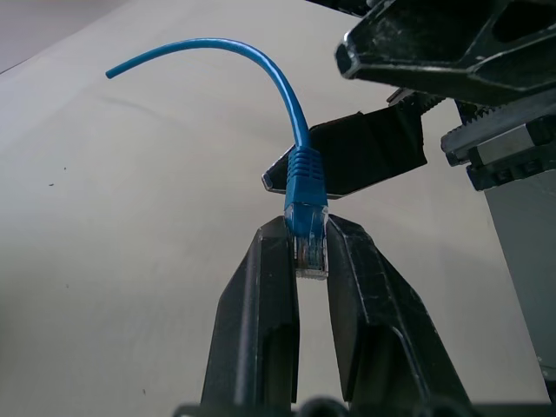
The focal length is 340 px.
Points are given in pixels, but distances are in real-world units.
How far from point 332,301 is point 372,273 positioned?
1.8cm

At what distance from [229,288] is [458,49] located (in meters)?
0.067

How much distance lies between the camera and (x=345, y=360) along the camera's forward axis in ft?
0.224

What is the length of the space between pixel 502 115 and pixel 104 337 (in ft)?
0.592

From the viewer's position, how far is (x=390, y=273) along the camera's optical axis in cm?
7.0

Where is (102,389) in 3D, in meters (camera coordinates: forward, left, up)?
(0.135, 0.070, -0.072)

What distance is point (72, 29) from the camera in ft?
0.984

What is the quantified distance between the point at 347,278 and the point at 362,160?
79mm

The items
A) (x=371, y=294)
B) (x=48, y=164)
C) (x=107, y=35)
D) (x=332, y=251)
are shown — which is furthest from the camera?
(x=107, y=35)

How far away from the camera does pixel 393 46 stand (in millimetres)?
68

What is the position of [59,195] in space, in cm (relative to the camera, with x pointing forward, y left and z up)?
(19.0, 12.1, 0.8)

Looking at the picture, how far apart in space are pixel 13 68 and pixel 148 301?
216mm

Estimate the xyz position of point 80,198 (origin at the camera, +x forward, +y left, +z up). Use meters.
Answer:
(0.191, 0.110, 0.006)

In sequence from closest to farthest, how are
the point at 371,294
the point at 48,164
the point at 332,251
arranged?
the point at 371,294
the point at 332,251
the point at 48,164

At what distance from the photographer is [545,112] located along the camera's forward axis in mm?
104

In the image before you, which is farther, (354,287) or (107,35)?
(107,35)

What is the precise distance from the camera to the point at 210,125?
0.258 meters

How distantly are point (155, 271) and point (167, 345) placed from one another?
0.038 m

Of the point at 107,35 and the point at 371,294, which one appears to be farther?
the point at 107,35

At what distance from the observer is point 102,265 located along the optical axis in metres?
0.169

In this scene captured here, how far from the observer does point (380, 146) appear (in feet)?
0.458

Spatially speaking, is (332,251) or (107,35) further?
(107,35)

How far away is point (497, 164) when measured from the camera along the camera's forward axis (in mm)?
122
